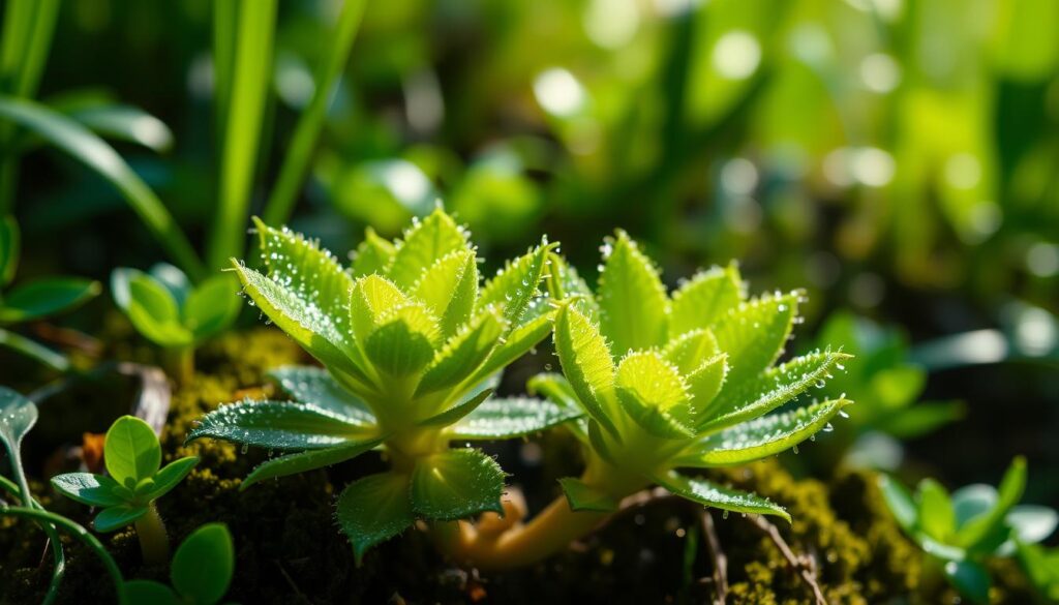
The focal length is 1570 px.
how far away is the pointed green leaf at pixel (280, 426) from the camera in this shot
21.3 cm.
What's the as-the-crow-flies distance from the round green leaf at pixel (131, 450) to the pointed green leaf at pixel (280, 426)?
2.0 cm.
i need the depth for the round green leaf at pixel (131, 450)
20.6 cm.
Give me the direct distance from the point at (769, 485) to the small green sprout at pixel (666, 393).
6.1 cm.
Estimate the distance from the camera to the small green sprout at pixel (666, 393).
20.4 cm.
